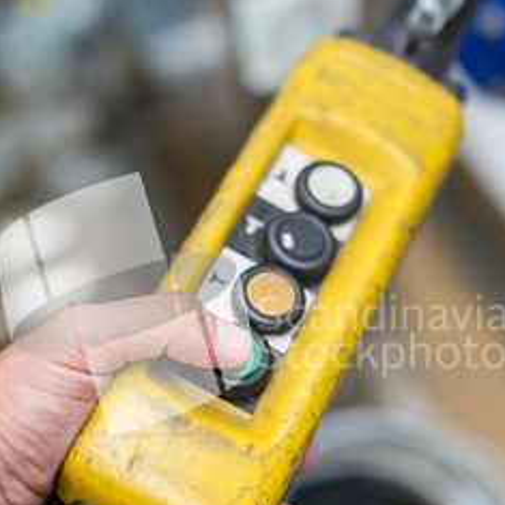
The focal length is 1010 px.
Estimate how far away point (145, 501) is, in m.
0.387
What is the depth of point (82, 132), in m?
0.972
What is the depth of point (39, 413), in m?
0.413
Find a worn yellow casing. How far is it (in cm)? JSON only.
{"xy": [215, 439], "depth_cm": 40.2}
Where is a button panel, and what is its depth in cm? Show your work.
Location: (282, 254)
Edges: (220, 392), (325, 162)
Size in the image = √((325 − 220)² + (392 − 162)²) = 253 px
True size ≈ 11.1 cm
Depth = focal length × true size ÷ size in the image = 1010 × 11.1 ÷ 253 = 44.3 cm
